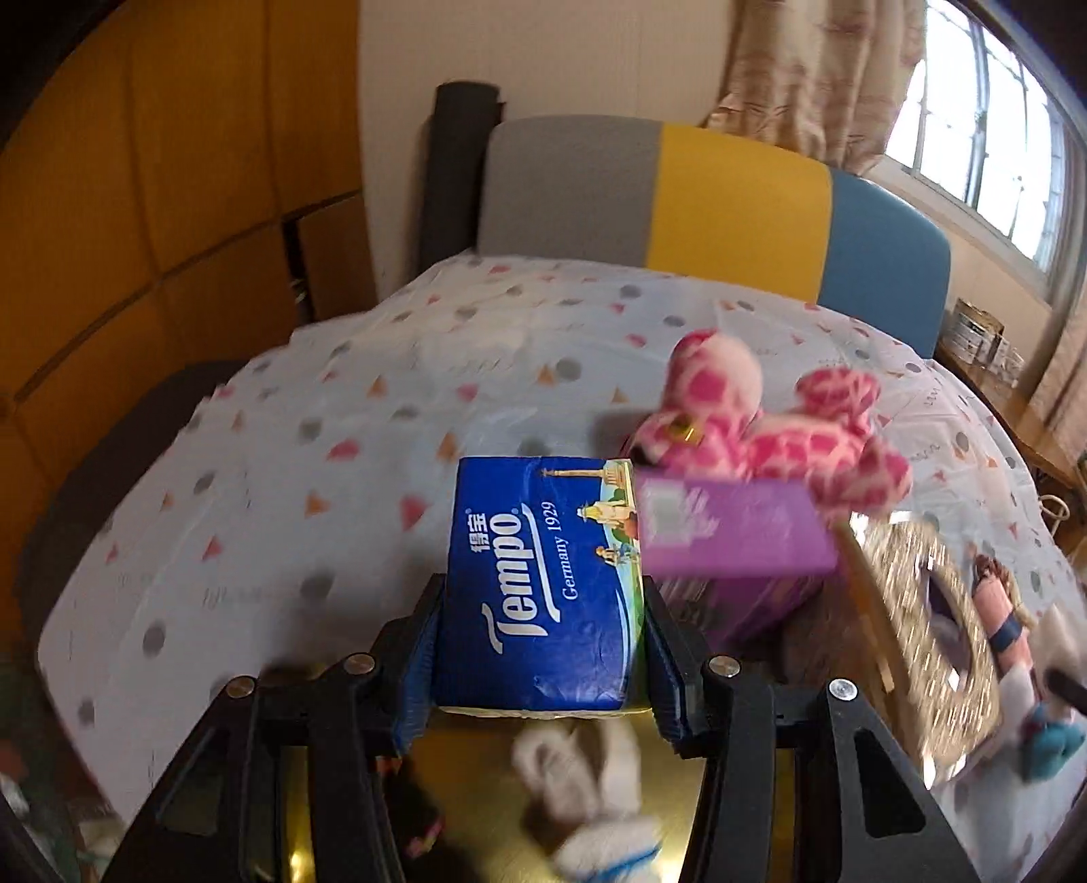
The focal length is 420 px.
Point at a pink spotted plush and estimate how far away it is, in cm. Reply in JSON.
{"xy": [768, 428], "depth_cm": 28.0}
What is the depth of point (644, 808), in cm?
17.0
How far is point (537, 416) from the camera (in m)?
0.40
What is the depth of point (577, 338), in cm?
50.2
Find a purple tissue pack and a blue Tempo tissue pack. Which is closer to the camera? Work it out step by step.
Purple tissue pack: at (734, 537), depth ≈ 17.9 cm
Blue Tempo tissue pack: at (544, 578), depth ≈ 10.3 cm
Compare the depths: 10.3 < 17.9
Answer: blue Tempo tissue pack
